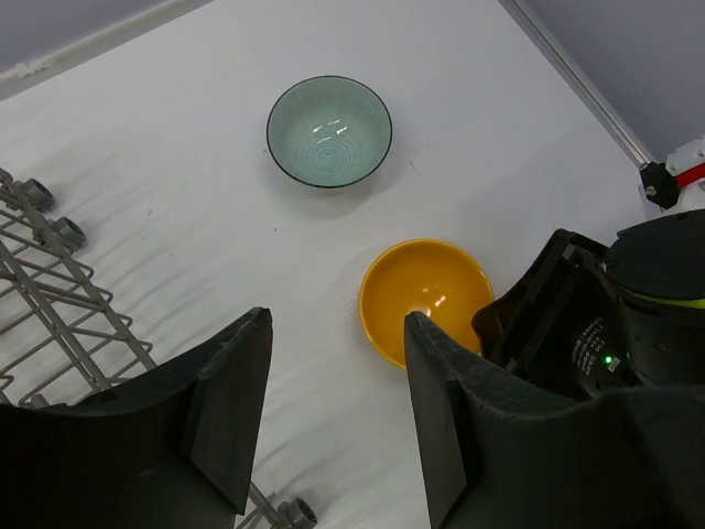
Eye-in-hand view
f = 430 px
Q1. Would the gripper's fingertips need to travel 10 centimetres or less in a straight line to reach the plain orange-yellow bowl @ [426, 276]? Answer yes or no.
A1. No.

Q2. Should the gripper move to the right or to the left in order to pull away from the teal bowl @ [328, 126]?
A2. Right.

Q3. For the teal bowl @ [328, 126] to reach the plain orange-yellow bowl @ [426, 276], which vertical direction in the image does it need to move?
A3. Down.

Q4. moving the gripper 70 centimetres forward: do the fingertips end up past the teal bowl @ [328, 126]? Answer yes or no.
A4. Yes.

